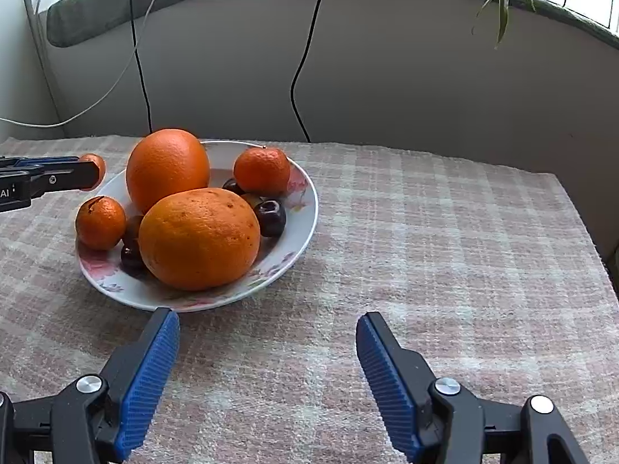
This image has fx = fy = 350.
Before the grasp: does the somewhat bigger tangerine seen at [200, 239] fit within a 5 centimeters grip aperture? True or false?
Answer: false
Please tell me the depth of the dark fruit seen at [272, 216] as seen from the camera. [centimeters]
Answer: approx. 22.9 centimeters
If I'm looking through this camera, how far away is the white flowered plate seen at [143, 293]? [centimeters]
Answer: approx. 20.1 centimeters
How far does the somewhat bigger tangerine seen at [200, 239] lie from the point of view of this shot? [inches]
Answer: approx. 7.1 inches
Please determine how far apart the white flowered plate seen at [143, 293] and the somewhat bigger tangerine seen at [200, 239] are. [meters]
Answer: approx. 0.056 meters
